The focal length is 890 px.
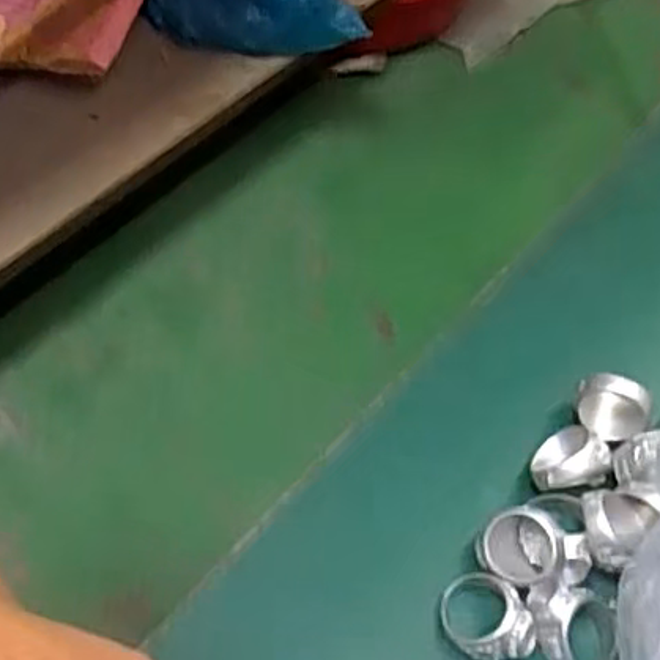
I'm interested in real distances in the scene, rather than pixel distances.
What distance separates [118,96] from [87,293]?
288 millimetres

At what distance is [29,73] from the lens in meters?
1.095

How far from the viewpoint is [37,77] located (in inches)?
43.09

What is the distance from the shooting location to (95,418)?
1100 millimetres

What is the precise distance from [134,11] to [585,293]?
92.8 centimetres

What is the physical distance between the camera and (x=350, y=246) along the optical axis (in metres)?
1.249

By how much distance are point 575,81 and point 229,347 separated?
683 millimetres

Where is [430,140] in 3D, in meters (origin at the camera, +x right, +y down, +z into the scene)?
(0.150, -0.289, 1.352)

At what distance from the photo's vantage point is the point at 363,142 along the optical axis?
1355 mm

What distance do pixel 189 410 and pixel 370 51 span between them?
0.631 m

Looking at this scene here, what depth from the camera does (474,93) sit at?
138.7 cm

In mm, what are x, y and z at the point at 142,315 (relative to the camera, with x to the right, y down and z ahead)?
(-257, -21, 1196)

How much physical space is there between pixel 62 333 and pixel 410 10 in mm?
678

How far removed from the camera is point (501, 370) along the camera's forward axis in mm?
360

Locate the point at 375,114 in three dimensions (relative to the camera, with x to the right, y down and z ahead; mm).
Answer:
(70, -340, 1385)

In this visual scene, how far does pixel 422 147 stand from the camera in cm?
134.8

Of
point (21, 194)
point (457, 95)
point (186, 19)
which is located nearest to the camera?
point (21, 194)

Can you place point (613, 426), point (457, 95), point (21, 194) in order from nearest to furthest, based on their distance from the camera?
point (613, 426) → point (21, 194) → point (457, 95)

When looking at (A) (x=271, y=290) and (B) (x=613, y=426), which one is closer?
(B) (x=613, y=426)

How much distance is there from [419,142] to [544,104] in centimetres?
19.7

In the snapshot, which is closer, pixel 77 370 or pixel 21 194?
pixel 21 194

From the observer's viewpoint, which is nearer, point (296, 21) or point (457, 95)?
point (296, 21)

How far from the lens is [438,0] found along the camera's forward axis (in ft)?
4.154
